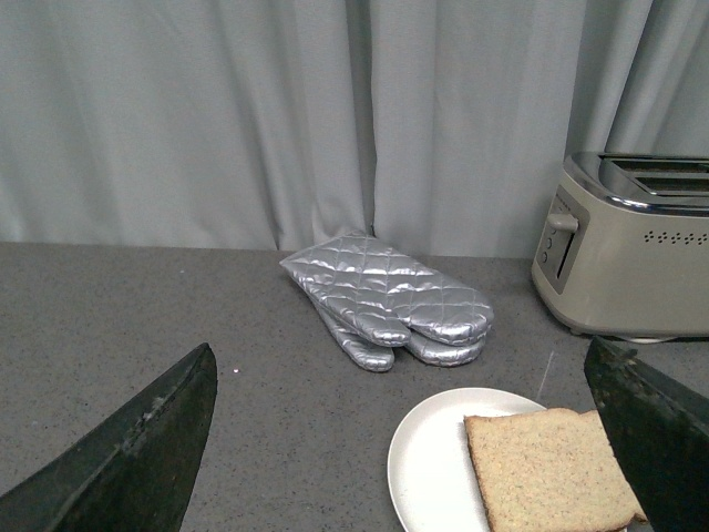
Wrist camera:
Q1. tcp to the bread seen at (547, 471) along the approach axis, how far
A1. Still 153 millimetres.

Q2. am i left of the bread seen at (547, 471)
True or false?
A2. true

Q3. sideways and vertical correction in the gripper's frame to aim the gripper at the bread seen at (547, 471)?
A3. Move 151 millimetres to the right and 258 millimetres down.

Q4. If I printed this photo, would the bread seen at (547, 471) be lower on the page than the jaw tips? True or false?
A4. True.

